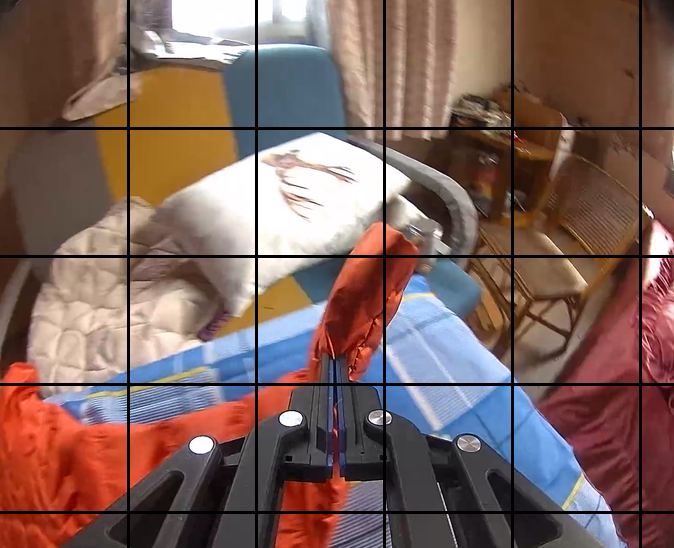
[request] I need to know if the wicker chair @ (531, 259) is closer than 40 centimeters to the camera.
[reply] no
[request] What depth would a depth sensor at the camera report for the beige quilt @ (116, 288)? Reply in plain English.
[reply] The beige quilt @ (116, 288) is at a depth of 49.6 centimeters.
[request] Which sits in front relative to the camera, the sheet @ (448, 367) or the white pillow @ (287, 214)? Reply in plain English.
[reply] Of the two, the sheet @ (448, 367) and the white pillow @ (287, 214), the one nearest the camera is the sheet.
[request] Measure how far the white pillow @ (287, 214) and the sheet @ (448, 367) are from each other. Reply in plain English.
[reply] From the white pillow @ (287, 214) to the sheet @ (448, 367) it is 36.1 centimeters.
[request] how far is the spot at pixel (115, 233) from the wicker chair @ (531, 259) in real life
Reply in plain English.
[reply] Straight-line distance, the wicker chair @ (531, 259) to the spot at pixel (115, 233): 109.8 centimeters.
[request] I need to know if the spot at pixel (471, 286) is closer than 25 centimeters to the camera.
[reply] no
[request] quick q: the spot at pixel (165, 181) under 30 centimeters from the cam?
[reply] no
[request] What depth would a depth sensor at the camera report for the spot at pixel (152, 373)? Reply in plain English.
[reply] The photo places the spot at pixel (152, 373) at a depth of 24.4 centimeters.
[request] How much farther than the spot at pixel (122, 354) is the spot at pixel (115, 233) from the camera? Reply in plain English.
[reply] The difference in camera distance, the spot at pixel (115, 233) minus the spot at pixel (122, 354), is 15.2 centimeters.
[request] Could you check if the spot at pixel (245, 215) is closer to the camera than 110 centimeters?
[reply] yes
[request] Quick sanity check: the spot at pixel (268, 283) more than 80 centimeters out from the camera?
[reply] no
